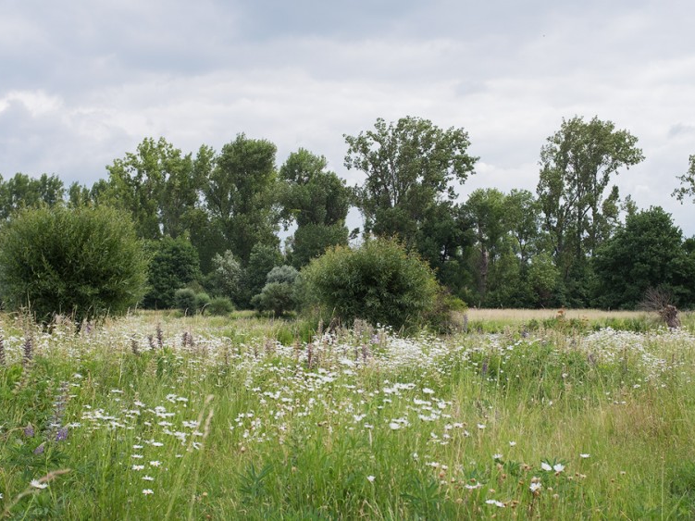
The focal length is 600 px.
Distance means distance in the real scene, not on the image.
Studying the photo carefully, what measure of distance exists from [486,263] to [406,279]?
22.2 metres

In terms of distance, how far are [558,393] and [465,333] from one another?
4.85m

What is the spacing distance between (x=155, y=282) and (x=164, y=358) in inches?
1301

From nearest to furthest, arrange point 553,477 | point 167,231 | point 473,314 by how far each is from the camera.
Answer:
point 553,477 < point 473,314 < point 167,231

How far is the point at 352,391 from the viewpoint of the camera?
5631 millimetres

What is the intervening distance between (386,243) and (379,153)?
2045cm

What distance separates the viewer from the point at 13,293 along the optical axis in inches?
621

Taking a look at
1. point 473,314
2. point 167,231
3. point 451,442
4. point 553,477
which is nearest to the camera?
point 553,477

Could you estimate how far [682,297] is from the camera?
32.2 metres

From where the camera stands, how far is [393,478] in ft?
10.6

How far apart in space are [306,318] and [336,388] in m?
14.1

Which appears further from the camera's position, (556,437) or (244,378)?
(244,378)

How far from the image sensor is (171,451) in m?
4.08

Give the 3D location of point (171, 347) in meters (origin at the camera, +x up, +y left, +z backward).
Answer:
(-1.21, 2.44, -8.51)

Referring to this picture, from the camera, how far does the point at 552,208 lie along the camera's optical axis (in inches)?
1480

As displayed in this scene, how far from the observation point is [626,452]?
465 centimetres

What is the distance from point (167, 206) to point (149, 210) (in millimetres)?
1370

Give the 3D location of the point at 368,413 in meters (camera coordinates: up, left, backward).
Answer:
(-1.11, -0.16, -4.35)

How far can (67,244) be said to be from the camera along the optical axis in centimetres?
1542

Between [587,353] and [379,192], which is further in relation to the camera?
[379,192]

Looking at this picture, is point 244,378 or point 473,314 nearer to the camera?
point 244,378

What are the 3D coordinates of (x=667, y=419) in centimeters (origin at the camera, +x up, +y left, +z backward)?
(-150, -301, -550)

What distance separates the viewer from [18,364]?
5.92 meters
